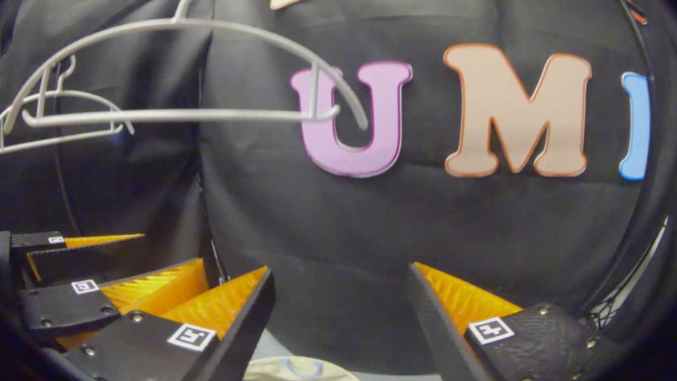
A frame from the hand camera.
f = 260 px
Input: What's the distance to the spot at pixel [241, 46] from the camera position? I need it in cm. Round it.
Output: 61 centimeters or so.
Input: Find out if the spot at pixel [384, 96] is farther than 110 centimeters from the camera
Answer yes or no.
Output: no
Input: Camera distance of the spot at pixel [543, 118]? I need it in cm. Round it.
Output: Around 38 centimeters.
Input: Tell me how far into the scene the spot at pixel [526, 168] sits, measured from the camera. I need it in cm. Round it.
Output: About 44 centimeters from the camera.
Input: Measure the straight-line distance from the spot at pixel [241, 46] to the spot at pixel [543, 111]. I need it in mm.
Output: About 819 millimeters.
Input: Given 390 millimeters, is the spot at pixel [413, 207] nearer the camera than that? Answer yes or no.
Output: no
